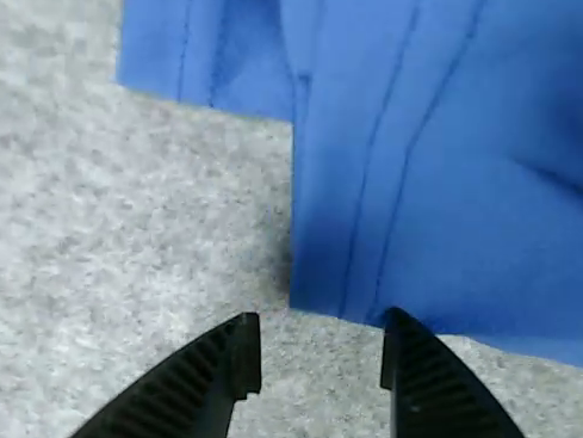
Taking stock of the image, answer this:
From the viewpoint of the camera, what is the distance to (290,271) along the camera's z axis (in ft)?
0.39

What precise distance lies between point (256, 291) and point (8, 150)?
2.28 inches

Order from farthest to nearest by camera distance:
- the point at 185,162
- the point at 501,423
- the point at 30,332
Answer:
the point at 30,332
the point at 185,162
the point at 501,423

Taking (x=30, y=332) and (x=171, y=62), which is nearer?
(x=171, y=62)

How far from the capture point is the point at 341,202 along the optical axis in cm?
11.2

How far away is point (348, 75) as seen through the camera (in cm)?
9.9

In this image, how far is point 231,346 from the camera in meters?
0.11

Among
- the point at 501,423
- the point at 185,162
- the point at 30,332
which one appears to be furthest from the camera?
the point at 30,332

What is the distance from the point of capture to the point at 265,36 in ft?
0.31

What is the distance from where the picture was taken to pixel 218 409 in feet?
0.34

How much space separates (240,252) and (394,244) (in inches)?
1.31

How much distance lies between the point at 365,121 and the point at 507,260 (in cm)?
4.6

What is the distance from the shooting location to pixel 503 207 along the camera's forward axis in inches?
4.49

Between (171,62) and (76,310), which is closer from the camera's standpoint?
(171,62)

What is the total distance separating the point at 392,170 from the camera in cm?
10.9

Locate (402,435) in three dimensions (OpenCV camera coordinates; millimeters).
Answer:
(17, 34, 84)

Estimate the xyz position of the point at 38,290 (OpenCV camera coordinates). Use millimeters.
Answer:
(-57, 16, 120)

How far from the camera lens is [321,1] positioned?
9.2cm

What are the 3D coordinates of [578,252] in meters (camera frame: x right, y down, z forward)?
(0.061, 0.007, 0.118)

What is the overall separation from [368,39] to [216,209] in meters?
0.04
